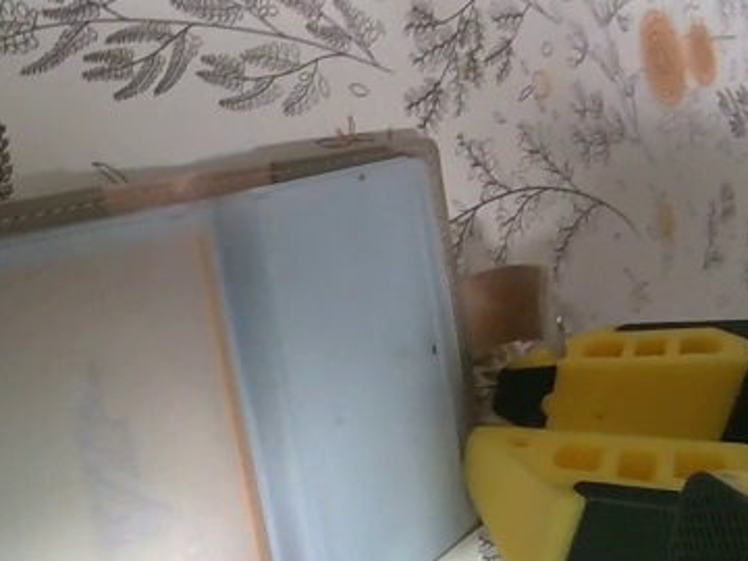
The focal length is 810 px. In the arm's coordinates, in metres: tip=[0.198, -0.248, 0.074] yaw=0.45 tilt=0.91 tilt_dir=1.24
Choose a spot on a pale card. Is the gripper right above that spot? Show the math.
Pale card: at (82, 426)
Spot straight below the gripper: (59, 463)
Gap right in the image ≈ 0.004 m
Gap up in the image ≈ 0.005 m
Image right, in the arm's axes = (cos(yaw), sin(yaw)) = (cos(0.45), sin(0.45)) = (0.900, 0.435)
Image up, in the arm's axes = (-sin(yaw), cos(yaw)) = (-0.435, 0.900)
Move = gap right × image right + gap up × image up = 0.004 × (0.900, 0.435) + 0.005 × (-0.435, 0.900) = (0.001, 0.006) m
Goal = tip + move = (0.198, -0.248) + (0.001, 0.006) = (0.199, -0.242) m
Length of the move = √(0.001² + 0.006²) = 0.006 m
Lined up (within 0.02 m)? 0.006 < 0.02, so yes
